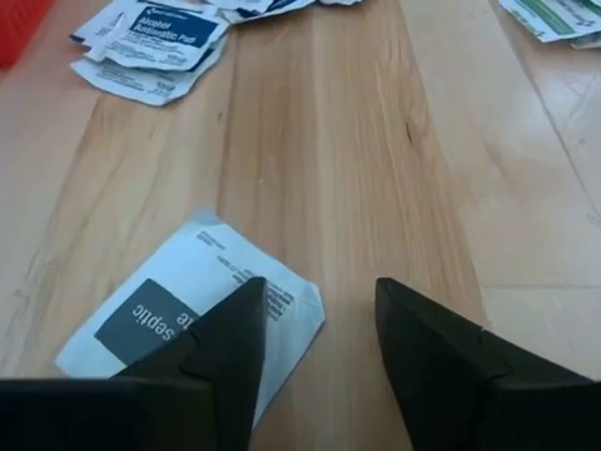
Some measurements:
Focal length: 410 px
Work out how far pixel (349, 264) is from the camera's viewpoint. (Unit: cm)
Close to 12.5 cm.

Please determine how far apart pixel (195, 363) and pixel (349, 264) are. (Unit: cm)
About 7.1 cm, straight-line.

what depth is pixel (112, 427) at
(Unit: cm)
Its depth is about 3.5 cm.

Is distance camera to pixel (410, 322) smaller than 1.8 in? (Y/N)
N.

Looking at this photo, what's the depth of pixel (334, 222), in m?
About 0.133 m.

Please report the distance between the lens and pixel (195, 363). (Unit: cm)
6.2 cm.

